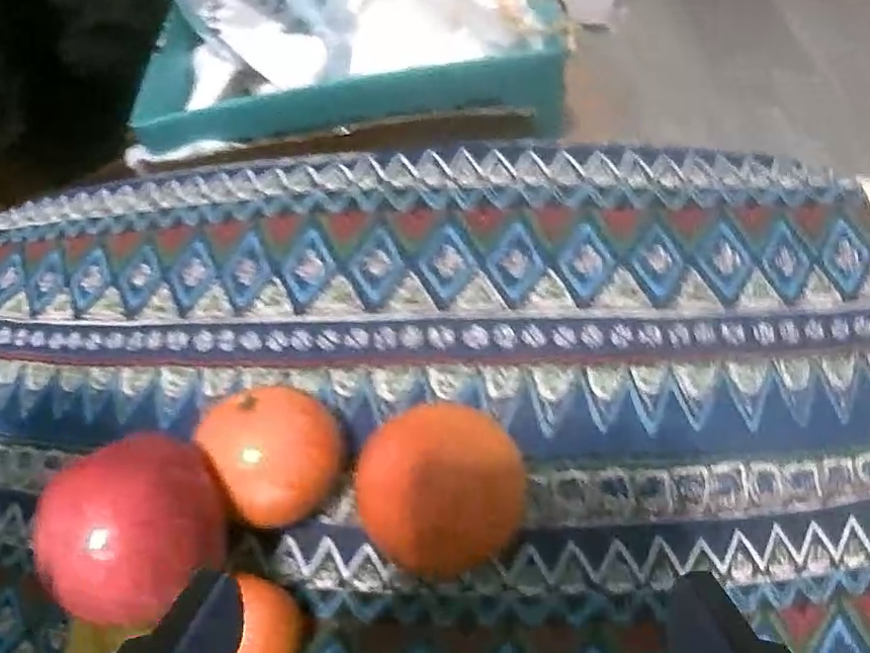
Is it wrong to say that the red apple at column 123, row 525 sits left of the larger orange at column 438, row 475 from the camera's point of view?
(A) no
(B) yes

A

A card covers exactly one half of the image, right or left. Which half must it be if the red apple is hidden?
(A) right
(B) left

B

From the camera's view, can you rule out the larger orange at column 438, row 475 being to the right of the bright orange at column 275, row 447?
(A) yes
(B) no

B

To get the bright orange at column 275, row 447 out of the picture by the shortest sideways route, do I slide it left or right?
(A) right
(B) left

B

